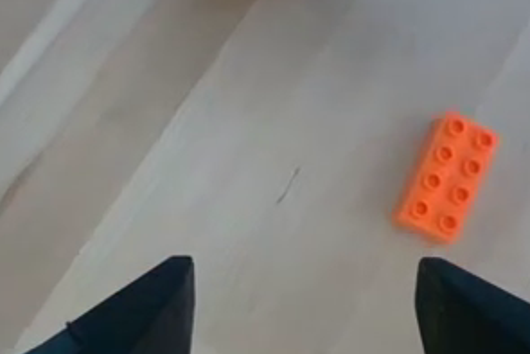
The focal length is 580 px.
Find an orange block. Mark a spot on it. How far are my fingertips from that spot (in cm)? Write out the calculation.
Where the fingertips would meet: pixel (303, 291), depth ≈ 11.0 cm
Orange block: pixel (457, 153), depth ≈ 30.8 cm
Forward = object depth - fingertip depth = 30.8 - 11.0 = 19.8 cm
Right of the fingertips ≈ 10.0 cm
Down from the fingertips ≈ -3.8 cm
Straight-line distance = √(forward² + right² + down²) = √(19.8² + 10.0² + (-3.8)²) = 22.5 cm
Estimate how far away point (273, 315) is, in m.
0.311
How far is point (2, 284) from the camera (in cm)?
30.7
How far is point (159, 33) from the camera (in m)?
0.330
